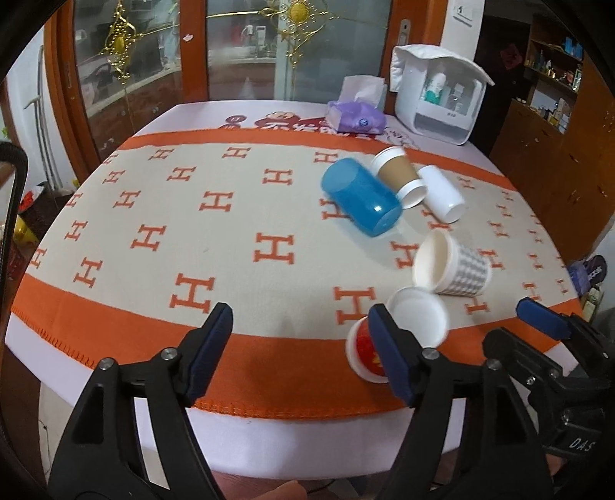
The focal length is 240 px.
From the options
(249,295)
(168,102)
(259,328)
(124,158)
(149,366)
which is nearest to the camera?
(149,366)

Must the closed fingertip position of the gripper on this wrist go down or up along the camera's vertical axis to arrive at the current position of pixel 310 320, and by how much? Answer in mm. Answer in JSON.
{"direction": "down", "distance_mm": 44}

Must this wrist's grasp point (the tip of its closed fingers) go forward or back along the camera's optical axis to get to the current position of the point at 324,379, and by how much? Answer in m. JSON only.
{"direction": "forward", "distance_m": 0.058}

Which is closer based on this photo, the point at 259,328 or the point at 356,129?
the point at 259,328

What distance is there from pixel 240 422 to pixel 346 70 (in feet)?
3.083

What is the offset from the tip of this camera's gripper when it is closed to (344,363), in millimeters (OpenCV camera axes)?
(41, 79, 70)

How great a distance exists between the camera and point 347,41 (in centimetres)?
57.3

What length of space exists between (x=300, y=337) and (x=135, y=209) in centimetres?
31.5

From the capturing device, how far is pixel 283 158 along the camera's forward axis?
1.400ft

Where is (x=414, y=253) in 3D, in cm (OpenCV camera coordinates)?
(15.5, 1.5, 29.9)

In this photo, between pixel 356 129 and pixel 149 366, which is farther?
pixel 356 129

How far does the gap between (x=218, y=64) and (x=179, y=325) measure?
83.8 centimetres

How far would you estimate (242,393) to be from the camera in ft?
0.568

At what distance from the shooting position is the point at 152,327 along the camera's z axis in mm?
199

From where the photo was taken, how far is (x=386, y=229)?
311 millimetres

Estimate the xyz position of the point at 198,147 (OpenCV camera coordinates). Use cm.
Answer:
(-21.8, -20.1, 44.1)

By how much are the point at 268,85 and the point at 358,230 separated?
2.293 ft

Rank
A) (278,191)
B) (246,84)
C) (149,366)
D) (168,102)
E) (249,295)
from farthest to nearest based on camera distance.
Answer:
(168,102)
(246,84)
(278,191)
(249,295)
(149,366)

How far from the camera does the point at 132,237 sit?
10.71 inches

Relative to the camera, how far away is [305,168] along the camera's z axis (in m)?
0.410

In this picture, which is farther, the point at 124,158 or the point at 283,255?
the point at 124,158

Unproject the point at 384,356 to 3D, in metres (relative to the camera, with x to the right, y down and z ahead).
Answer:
(0.036, 0.049, 0.089)

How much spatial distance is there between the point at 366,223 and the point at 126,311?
1.019ft

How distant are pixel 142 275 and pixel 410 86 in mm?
804

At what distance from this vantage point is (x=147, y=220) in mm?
294

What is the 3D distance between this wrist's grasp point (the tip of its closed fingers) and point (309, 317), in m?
0.108

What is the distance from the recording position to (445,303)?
0.817 ft
